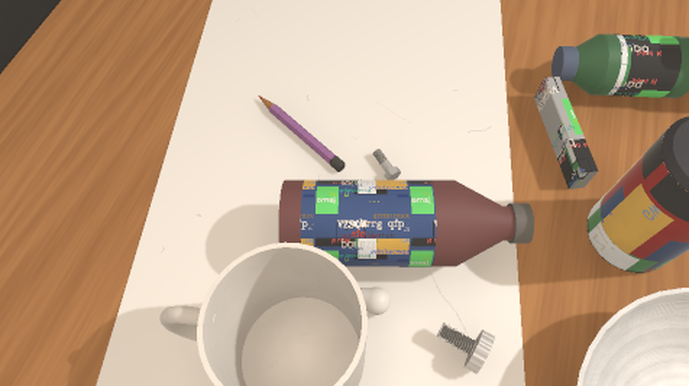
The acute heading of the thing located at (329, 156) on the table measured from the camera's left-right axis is 45°.
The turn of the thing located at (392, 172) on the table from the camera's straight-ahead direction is 28°.
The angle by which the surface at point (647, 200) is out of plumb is 0°.
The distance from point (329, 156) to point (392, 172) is 5.6 centimetres.
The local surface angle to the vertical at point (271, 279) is 0°.
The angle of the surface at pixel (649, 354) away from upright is 60°.
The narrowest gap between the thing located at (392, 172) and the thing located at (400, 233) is 2.4 centimetres.
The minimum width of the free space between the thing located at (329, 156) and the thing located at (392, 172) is 2.5 centimetres.
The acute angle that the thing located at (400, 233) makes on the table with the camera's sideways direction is 1°.
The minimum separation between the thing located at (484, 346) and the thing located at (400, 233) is 3.9 centimetres.
